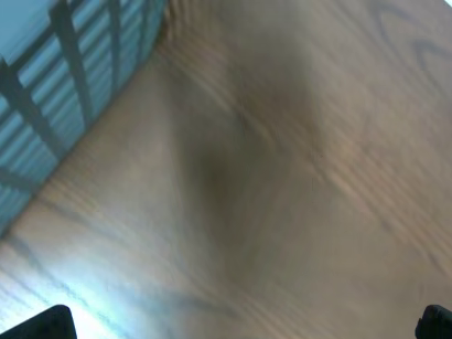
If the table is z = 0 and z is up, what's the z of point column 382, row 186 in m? Its height is 0.00 m.
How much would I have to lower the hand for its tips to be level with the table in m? The tips are 0.29 m up.
